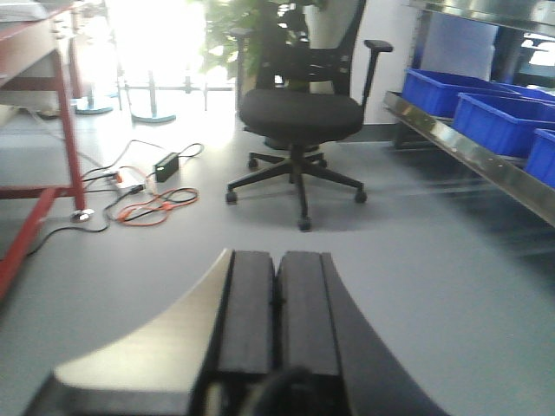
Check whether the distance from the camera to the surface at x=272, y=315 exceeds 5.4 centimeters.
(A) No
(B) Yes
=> (B)
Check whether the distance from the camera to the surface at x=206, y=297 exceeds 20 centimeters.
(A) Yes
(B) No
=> (B)
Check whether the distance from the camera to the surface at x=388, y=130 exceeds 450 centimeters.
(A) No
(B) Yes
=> (A)
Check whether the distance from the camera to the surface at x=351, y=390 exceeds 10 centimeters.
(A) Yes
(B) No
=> (B)
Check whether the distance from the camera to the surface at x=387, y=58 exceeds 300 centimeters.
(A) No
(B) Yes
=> (A)
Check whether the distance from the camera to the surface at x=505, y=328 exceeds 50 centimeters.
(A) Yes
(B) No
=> (A)
